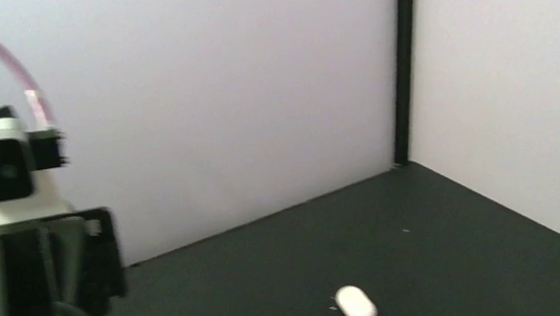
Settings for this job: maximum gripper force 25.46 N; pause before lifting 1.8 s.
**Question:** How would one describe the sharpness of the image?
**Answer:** Somewhat soft and blurry.

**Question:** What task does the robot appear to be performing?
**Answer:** The task is not certain, but the robot may be about to pick up an object from the work surface.

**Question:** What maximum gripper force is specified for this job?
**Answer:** 25.46 N

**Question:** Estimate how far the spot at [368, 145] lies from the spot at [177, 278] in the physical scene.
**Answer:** The Euclidean distance from the spot at [177, 278] to the spot at [368, 145] measures 519 mm.

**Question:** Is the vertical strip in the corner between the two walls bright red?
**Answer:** No, it is black.

